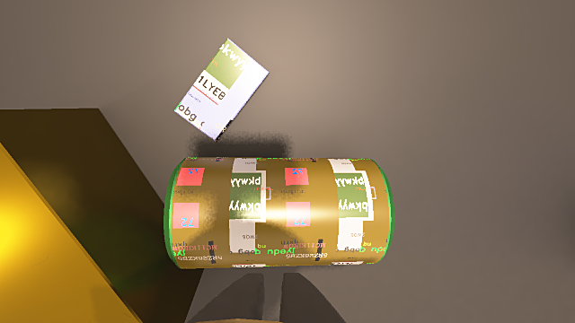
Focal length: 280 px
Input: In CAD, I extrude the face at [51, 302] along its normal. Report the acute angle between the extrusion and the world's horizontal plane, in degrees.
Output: 90
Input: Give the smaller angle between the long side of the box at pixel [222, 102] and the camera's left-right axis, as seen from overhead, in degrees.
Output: 51
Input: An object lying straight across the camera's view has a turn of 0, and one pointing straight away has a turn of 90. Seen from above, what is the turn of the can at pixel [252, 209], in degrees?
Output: 1
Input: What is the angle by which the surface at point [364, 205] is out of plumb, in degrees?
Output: 65
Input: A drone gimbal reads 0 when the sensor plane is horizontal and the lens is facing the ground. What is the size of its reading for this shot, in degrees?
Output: 12
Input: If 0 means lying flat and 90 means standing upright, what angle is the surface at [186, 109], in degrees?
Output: 0
